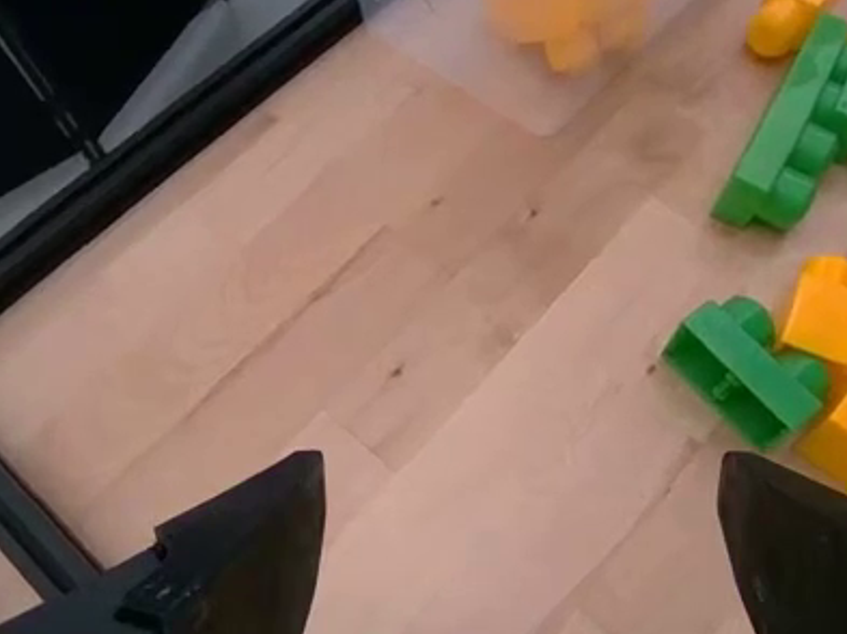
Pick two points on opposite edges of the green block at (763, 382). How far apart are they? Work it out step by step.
Real span: about 6.3 cm
Endpoints: (693, 313), (806, 423)
Span in pixels = sqrt((806 - 693)^2 + (423 - 313)^2) = 158 px
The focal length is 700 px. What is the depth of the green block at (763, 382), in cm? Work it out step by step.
Distance from the camera = focal length * real span / span in pixels = 700 * 6.3 / 158 = 27.9 cm
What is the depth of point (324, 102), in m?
0.398
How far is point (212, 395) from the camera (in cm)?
32.8
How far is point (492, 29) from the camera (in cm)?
34.5
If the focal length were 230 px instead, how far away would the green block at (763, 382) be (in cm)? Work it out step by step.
Distance from the camera = focal length * real span / span in pixels = 230 * 6.3 / 158 = 9.2 cm
